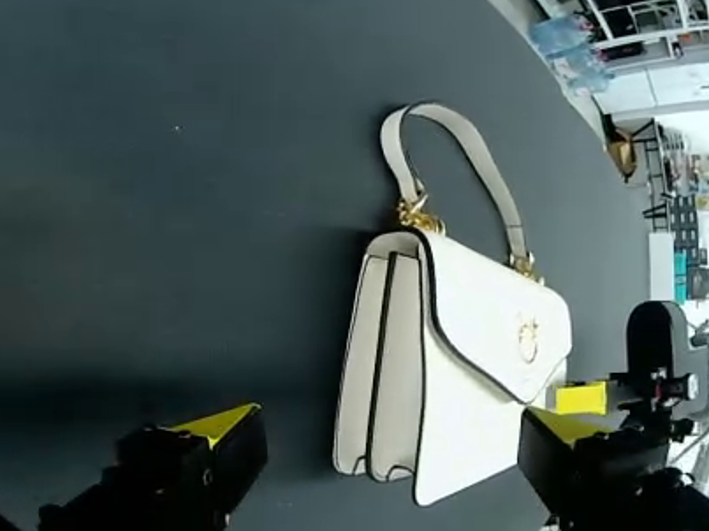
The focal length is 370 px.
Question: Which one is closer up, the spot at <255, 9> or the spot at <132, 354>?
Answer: the spot at <132, 354>

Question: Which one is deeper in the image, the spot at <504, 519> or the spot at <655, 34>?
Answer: the spot at <655, 34>

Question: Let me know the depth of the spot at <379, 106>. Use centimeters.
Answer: 22.7 centimeters

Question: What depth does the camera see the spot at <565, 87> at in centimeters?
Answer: 294.1 centimeters

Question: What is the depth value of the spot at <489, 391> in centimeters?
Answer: 18.7 centimeters

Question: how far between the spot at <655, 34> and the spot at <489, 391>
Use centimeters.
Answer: 438.1 centimeters

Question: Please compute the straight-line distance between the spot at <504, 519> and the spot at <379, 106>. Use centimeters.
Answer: 42.7 centimeters

